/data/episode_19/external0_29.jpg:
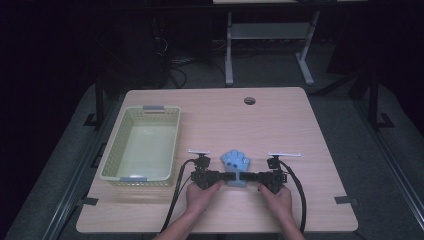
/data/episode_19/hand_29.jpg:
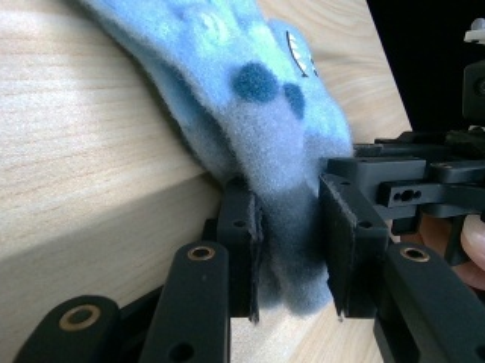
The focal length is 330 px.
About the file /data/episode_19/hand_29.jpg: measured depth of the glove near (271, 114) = 0.08 m.
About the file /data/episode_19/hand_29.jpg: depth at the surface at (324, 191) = 0.09 m.
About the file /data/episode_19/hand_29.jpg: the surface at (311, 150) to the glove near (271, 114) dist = 0.03 m.
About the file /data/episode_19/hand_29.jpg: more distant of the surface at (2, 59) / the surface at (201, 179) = The surface at (201, 179).
